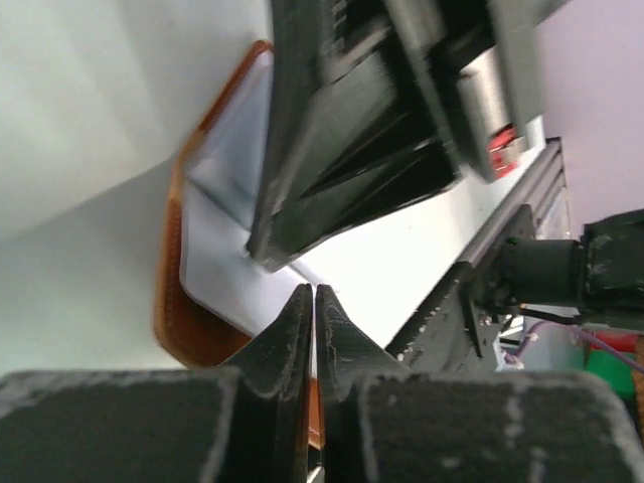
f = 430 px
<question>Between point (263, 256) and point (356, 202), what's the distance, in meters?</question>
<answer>0.040 meters</answer>
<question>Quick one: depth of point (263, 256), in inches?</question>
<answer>6.3 inches</answer>
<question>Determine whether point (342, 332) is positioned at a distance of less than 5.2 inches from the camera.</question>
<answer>Yes</answer>
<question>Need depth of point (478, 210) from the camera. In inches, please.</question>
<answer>15.7 inches</answer>
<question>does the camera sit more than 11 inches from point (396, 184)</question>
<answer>No</answer>
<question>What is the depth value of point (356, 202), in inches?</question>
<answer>6.3 inches</answer>
